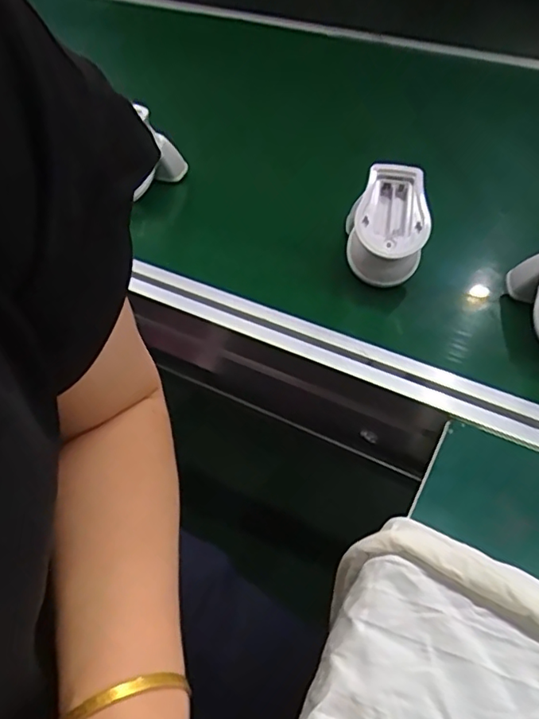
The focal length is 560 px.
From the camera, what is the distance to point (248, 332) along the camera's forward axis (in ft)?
1.468

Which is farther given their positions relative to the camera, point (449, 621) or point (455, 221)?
point (455, 221)

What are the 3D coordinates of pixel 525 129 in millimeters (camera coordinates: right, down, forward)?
(240, -216, 529)

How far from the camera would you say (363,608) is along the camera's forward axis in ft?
0.976

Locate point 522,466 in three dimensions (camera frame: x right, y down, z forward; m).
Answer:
(0.165, 0.070, 0.368)

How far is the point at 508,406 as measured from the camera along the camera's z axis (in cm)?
39.5

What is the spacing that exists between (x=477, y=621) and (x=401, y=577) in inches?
1.68

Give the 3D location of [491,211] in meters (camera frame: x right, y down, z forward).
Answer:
(0.266, -0.177, 0.675)

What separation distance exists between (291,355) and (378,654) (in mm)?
222

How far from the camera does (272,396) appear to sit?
0.476 metres

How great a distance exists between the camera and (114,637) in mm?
256

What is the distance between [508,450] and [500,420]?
0.024 metres

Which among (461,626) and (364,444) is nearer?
(461,626)

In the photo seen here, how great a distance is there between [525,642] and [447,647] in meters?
0.040

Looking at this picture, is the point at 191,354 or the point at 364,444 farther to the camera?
the point at 191,354

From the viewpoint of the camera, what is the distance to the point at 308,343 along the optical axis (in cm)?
43.7

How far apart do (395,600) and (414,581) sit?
0.015 m

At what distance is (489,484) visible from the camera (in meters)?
0.363

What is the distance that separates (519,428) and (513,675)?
0.162 meters

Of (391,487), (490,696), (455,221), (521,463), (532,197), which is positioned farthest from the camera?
(455,221)

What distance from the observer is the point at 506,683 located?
272mm

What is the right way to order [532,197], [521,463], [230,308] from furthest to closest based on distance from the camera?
[532,197], [230,308], [521,463]

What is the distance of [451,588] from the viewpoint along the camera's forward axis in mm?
303
